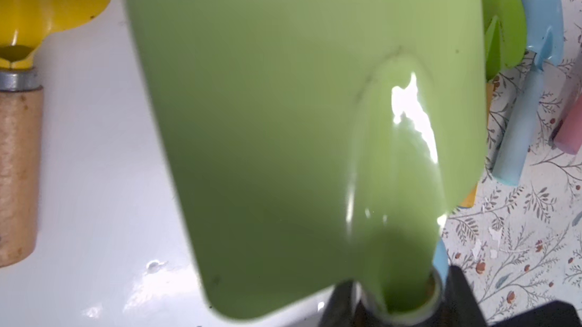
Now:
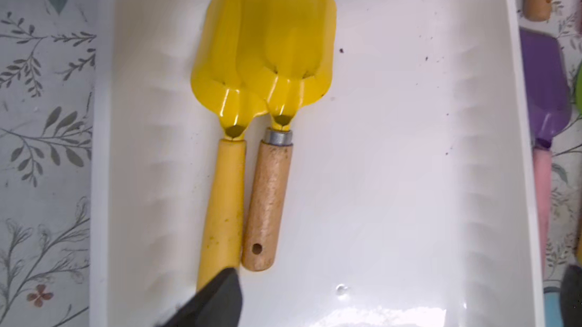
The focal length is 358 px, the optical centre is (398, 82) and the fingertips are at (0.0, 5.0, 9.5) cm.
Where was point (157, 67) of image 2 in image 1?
out of view
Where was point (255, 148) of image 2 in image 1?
out of view
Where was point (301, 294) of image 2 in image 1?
[90, 280]
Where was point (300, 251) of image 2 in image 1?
[80, 226]
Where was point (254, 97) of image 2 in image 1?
out of view
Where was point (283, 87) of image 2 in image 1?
[9, 3]
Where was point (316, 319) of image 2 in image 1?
[120, 306]
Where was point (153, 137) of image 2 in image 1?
out of view
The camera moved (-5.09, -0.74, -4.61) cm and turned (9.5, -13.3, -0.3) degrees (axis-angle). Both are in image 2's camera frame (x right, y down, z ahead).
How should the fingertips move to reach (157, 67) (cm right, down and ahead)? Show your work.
Match in image 1: out of view, so can't triangulate
Depth by eye: about 22.7 cm
Right of the camera = (x - centre x) * depth / focal length = (157 - 398) * 22.7 / 358 = -15.3 cm
Down from the camera = (y - centre y) * depth / focal length = (67 - 82) * 22.7 / 358 = -1.0 cm
From the fingertips = (right, down, depth) - fingertips = (-15.3, -1.0, 22.7) - (0.0, 5.0, 9.5) = (-15.3, -6.0, 13.2) cm
Would the fingertips close on that exact spot? no
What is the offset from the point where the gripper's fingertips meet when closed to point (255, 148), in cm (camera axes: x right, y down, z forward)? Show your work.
Match in image 1: out of view, so can't triangulate
Depth by eye: about 24.7 cm
Right of the camera: about -9.9 cm
Down from the camera: about 4.3 cm
From the fingertips = (right, down, depth) - fingertips = (-9.9, 4.3, 24.7) - (0.0, 5.0, 9.5) = (-9.9, -0.7, 15.2) cm
Would the fingertips close on that exact spot? no
